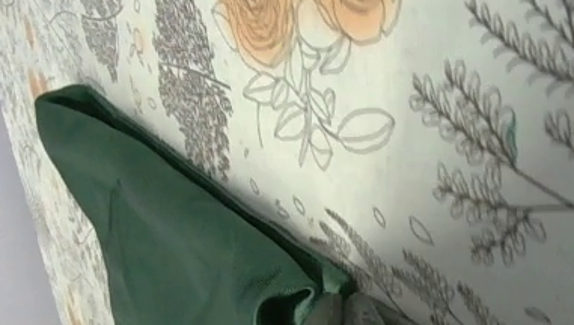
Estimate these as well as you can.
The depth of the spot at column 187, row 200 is 0.218 metres.
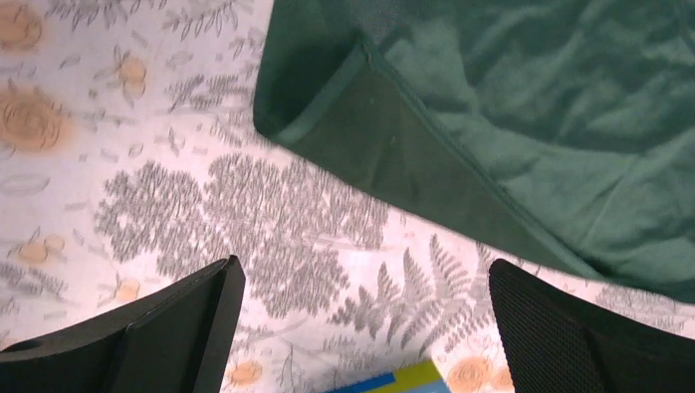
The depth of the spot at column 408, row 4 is 0.214 metres.
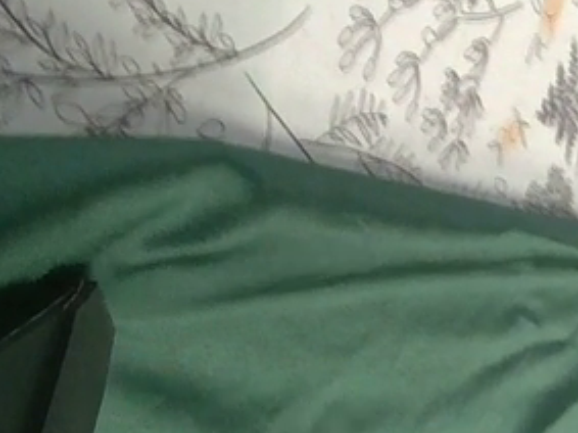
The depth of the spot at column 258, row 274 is 0.189 metres.
